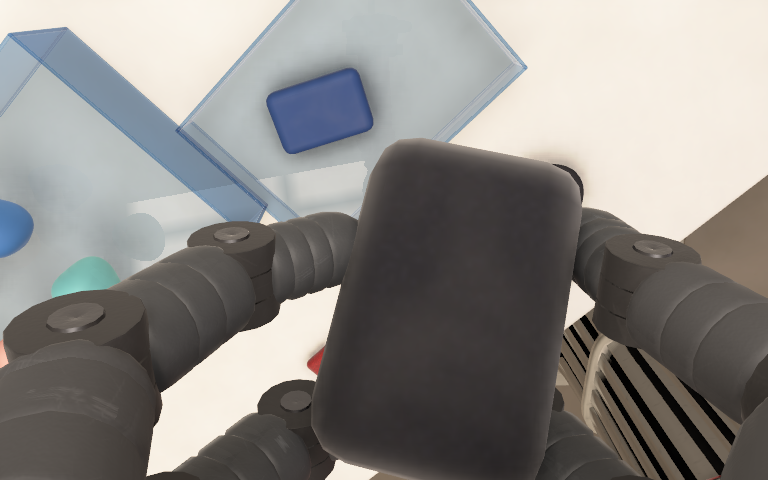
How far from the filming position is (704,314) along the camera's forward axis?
0.086 meters

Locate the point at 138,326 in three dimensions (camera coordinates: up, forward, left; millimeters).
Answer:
(-12, 78, 33)

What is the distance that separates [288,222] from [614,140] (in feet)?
1.716

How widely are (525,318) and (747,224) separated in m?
1.649

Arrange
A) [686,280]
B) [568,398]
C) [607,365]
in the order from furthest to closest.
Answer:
[568,398], [607,365], [686,280]

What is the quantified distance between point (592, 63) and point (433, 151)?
485mm

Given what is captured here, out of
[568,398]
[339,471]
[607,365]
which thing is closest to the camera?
[339,471]

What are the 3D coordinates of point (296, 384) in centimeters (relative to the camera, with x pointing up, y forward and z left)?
(-3.2, 12.6, 1.9)

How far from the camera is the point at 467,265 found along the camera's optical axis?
10.8 centimetres

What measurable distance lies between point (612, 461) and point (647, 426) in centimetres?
77.5

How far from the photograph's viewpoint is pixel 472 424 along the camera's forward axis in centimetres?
10.0

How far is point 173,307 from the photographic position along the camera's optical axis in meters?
0.087

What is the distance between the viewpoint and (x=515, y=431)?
0.329 feet

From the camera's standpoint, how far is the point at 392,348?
105mm

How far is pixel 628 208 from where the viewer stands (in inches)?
23.51

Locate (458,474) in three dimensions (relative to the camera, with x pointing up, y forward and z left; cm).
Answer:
(-4.1, 10.1, -1.3)

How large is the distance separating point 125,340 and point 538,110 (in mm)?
532

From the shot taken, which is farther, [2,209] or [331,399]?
[2,209]

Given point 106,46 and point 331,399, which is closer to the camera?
point 331,399

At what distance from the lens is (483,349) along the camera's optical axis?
0.340ft

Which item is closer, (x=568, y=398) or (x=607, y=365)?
(x=607, y=365)

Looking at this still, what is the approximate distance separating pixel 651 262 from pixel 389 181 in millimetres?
50

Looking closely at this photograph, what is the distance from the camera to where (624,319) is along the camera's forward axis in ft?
0.336
